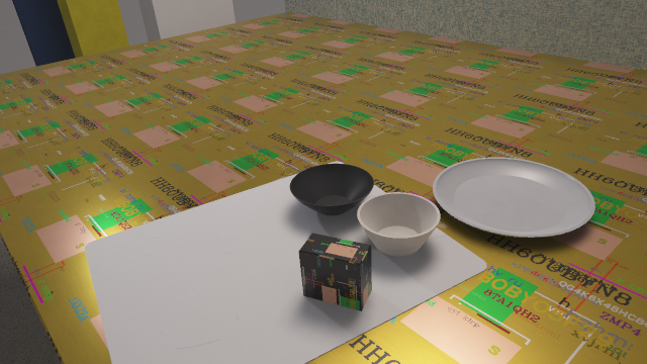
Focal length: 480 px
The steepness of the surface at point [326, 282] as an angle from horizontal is 90°.
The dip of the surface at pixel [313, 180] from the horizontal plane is 48°.
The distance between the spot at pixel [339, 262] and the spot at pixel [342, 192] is 8.1 inches.
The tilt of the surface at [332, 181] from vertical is 45°.
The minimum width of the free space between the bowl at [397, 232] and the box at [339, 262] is 1.6 inches.
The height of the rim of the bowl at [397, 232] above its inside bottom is 1.3 inches.
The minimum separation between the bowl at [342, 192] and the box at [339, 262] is 3.2 inches.
